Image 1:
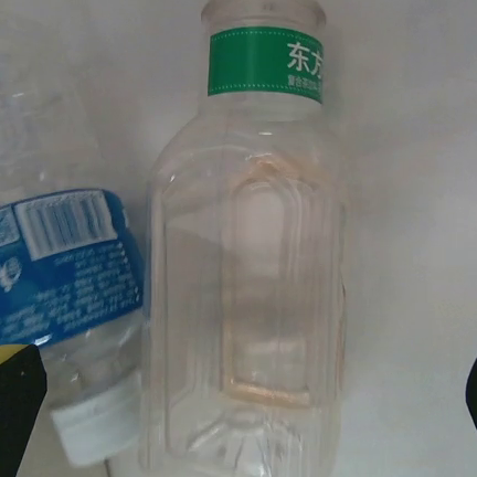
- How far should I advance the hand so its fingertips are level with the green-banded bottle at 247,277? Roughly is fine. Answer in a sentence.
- The green-banded bottle at 247,277 lies ahead of the gripper tips, along the gripper axis, by 4 centimeters.
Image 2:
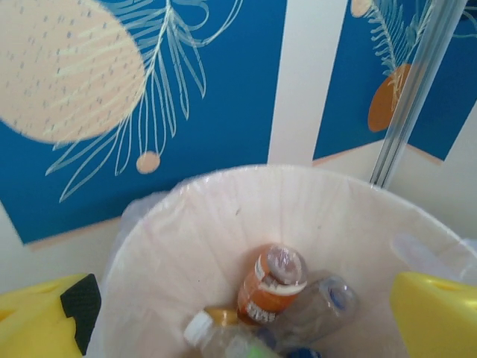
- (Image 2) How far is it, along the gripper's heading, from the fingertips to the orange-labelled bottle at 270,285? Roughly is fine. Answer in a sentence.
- The forward distance from the fingertips along the gripper's axis to the orange-labelled bottle at 270,285 is 16 centimeters.
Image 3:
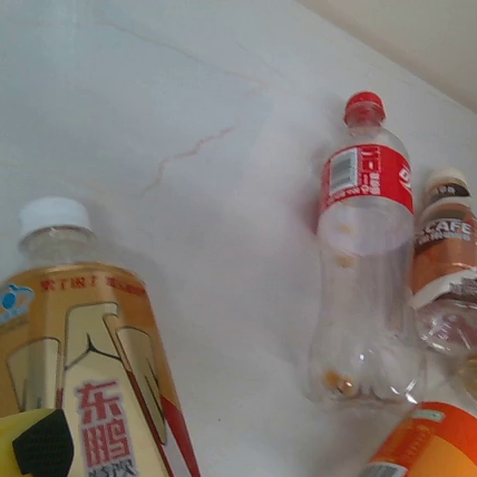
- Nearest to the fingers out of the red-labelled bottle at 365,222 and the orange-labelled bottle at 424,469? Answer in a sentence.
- The fingertips lie closer to one of the red-labelled bottle at 365,222 and the orange-labelled bottle at 424,469: the orange-labelled bottle.
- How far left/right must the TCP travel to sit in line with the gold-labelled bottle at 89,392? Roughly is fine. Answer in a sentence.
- To line the gripper up with the gold-labelled bottle at 89,392, it needs to move 7 centimeters left.
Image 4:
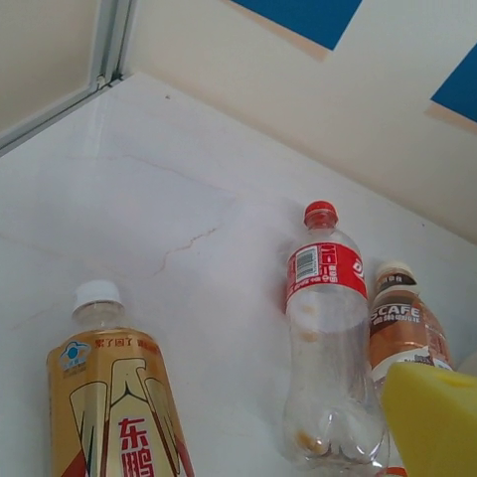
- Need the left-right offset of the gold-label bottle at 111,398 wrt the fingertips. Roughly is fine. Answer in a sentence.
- I need to move sideways to line up with the gold-label bottle at 111,398, and the move is 3 centimeters left.
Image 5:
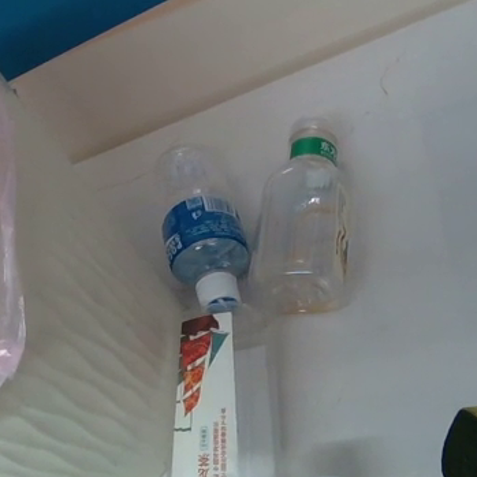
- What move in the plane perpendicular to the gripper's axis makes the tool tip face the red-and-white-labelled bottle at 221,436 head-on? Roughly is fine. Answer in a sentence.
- Lining the jaws up with the red-and-white-labelled bottle at 221,436 requires a translation of 2 centimeters right and 16 centimeters down.
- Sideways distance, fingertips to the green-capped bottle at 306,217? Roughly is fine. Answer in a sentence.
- The lateral shift required before the jaws line up with the green-capped bottle at 306,217 is 9 centimeters right.
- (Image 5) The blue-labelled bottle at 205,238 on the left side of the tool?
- No.
